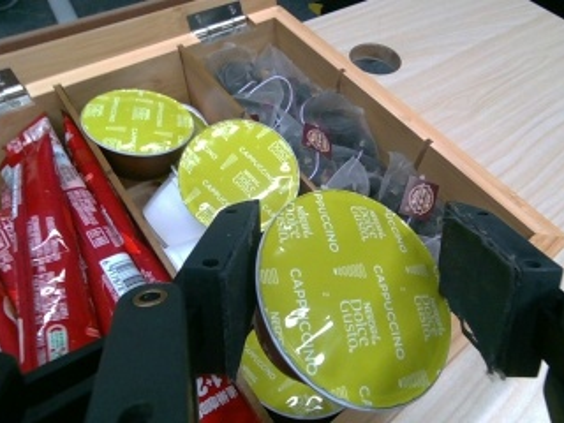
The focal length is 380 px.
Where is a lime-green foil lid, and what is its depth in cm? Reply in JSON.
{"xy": [351, 309], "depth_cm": 8.8}
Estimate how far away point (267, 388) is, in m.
0.142
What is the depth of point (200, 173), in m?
0.167
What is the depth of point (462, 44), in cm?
38.2
